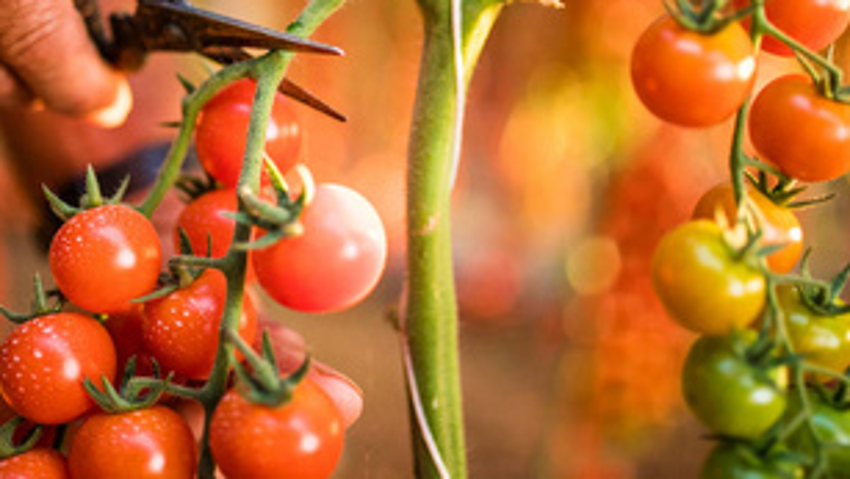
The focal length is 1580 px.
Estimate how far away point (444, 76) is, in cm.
40.5
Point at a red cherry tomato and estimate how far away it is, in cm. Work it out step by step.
Location: (328, 256)
Edge pixels: (275, 300), (375, 209)
Size in the image = √((375 − 275)² + (300 − 209)²) = 135 px
Real size ≈ 3.1 cm
Distance from the camera = focal length × real size ÷ size in the image = 1580 × 3.1 ÷ 135 = 36.3 cm
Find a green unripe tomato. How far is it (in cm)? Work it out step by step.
Location: (732, 386)
Edge pixels: (693, 344), (771, 425)
Size in the image = √((771 − 693)² + (425 − 344)²) = 112 px
Real size ≈ 2.3 cm
Distance from the camera = focal length × real size ÷ size in the image = 1580 × 2.3 ÷ 112 = 32.4 cm
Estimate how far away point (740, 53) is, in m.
0.34
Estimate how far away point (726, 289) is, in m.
0.33
